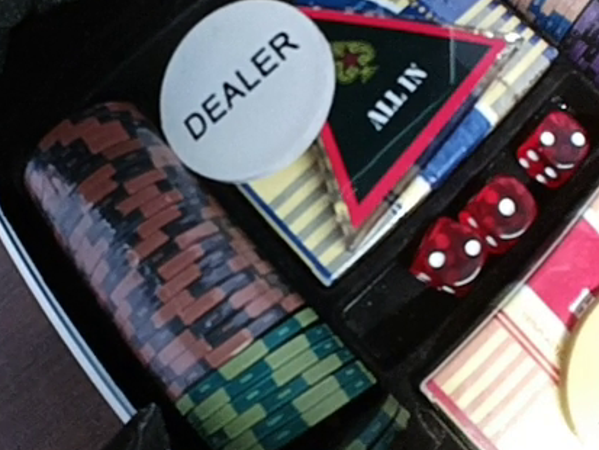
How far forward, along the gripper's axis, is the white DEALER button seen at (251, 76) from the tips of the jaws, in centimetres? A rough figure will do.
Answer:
The white DEALER button seen at (251, 76) is 5 centimetres ahead.
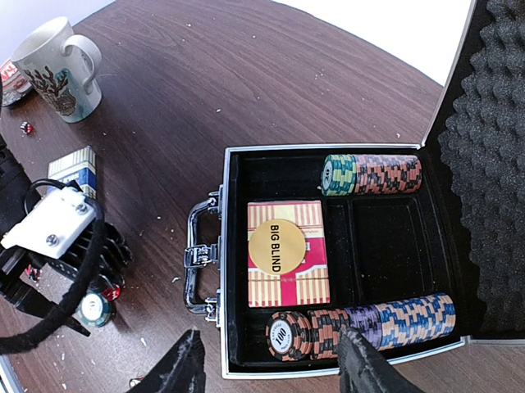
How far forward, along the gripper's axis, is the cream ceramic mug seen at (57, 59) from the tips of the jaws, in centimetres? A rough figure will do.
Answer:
The cream ceramic mug seen at (57, 59) is 23 centimetres ahead.
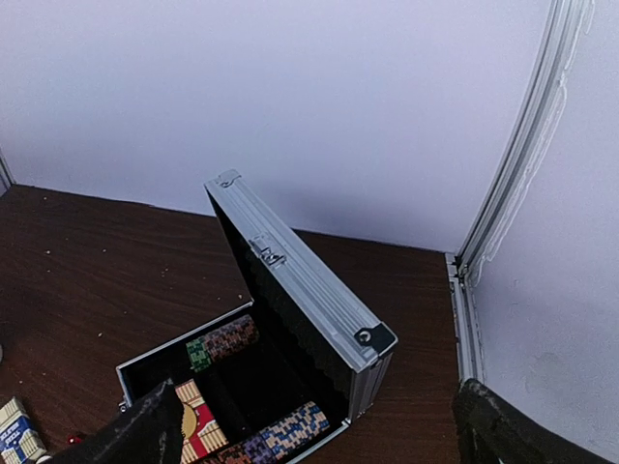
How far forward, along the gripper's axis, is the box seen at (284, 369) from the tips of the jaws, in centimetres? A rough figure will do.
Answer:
The box seen at (284, 369) is 21 centimetres ahead.
